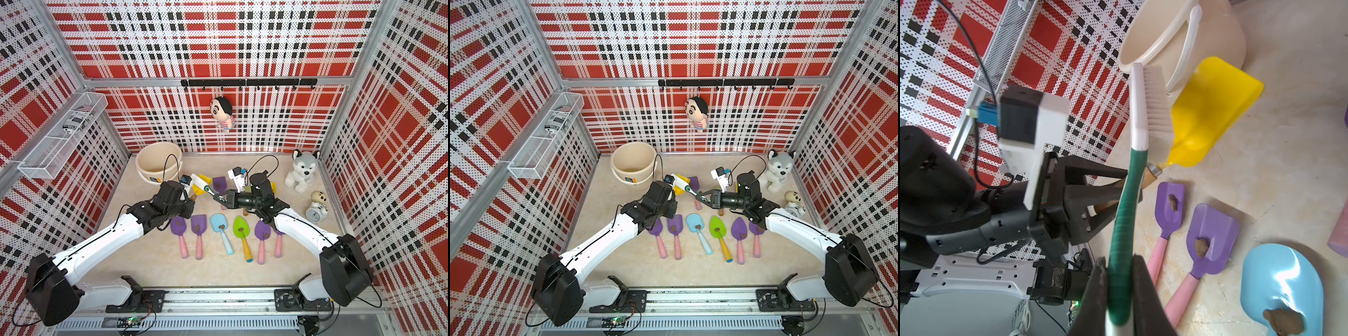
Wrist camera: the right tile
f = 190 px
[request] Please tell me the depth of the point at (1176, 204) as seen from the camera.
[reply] 36.3 cm
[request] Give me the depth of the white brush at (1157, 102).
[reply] 13.7 cm
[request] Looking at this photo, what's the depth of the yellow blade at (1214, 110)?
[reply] 16.3 cm
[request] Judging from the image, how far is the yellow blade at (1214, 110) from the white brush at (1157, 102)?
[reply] 5.9 cm
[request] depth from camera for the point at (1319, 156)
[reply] 23.8 cm
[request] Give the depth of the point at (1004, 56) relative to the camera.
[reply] 47.7 cm
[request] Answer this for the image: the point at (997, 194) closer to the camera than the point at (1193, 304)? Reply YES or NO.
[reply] YES
